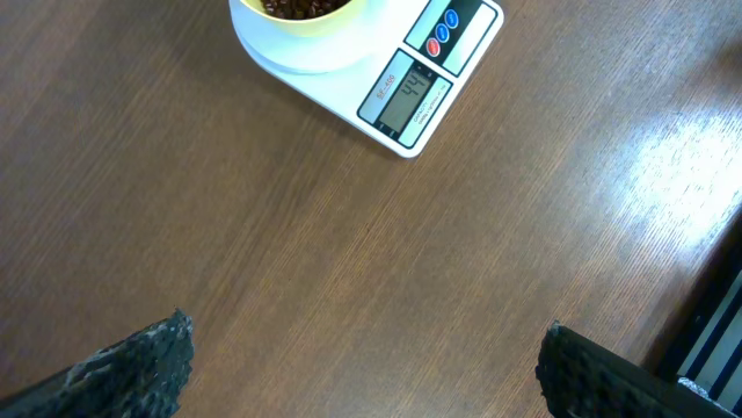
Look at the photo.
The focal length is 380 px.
Looking at the image, how far left or right of the fingertips is the scale at (x=385, y=71)? Report lengths in inches.
Right 0.5 in.
Would a 4 in advance of the TCP along its approach vector fall short of the pale yellow bowl at (x=318, y=27)?
Yes.
Can you confirm the jaws are lined up with the pale yellow bowl at (x=318, y=27) to within 1 in?
No.
How far ahead of your fingertips is the scale at (x=385, y=71), counting only the way the gripper faces? Report lengths in inches.
10.3 in.
